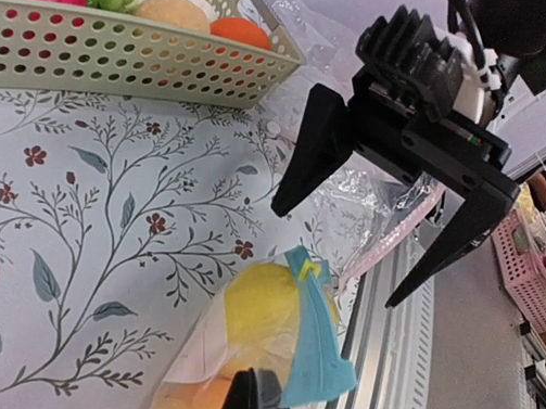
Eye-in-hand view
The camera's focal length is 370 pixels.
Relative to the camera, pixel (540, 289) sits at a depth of 63 centimeters.
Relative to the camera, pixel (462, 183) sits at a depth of 18 centimeters.
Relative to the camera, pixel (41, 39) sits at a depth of 19 centimeters.
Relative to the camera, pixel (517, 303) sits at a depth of 68 centimeters.
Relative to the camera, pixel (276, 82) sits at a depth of 35 centimeters.
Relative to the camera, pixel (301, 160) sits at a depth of 21 centimeters.
